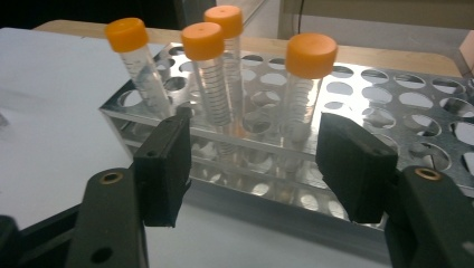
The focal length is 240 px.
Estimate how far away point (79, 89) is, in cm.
31.8
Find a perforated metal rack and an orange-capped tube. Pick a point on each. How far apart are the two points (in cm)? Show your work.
Perforated metal rack: at (411, 107), depth ≈ 15.0 cm
Orange-capped tube: at (311, 49), depth ≈ 9.9 cm
Offset across the image ≈ 8.0 cm
Depth offset = 15.0 - 9.9 = 5.1 cm
Total distance = sqrt(offset across the image^2 + depth offset^2) = sqrt(8.0^2 + 5.1^2) = 9.5 cm
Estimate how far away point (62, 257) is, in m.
0.06
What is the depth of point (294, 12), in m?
1.35
